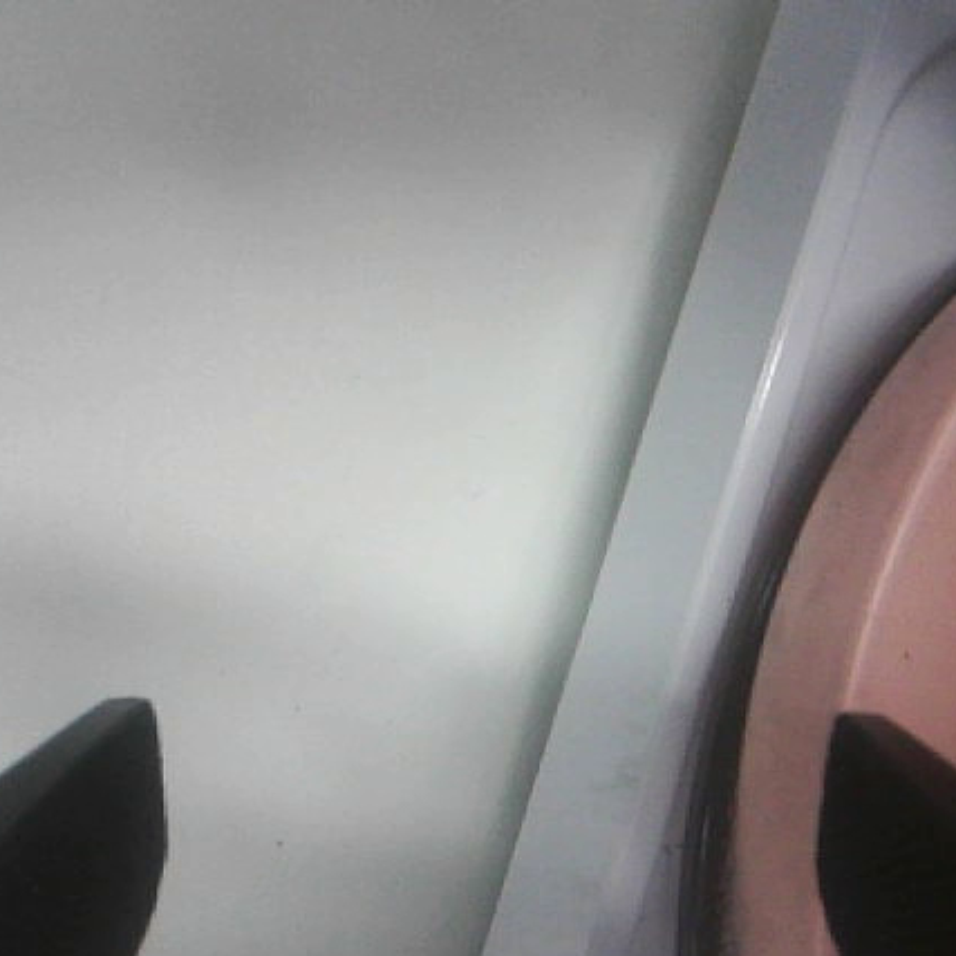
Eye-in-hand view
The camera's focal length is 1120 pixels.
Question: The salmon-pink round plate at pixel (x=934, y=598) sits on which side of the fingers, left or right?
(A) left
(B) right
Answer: (B)

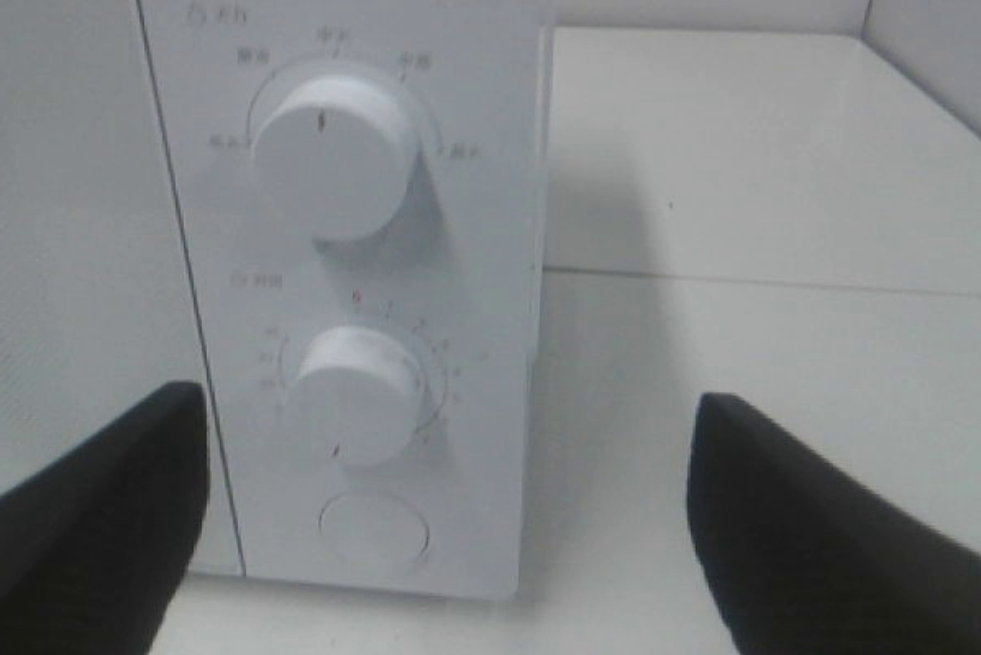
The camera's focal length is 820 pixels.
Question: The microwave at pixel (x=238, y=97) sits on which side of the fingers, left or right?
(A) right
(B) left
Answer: (B)

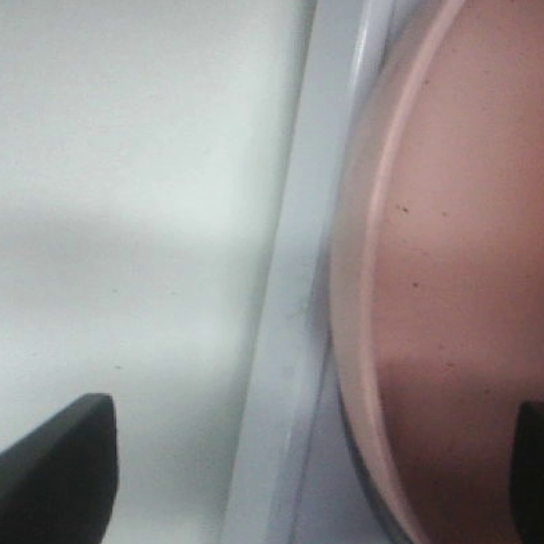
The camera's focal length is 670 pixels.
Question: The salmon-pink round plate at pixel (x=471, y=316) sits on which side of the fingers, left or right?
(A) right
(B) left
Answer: (A)

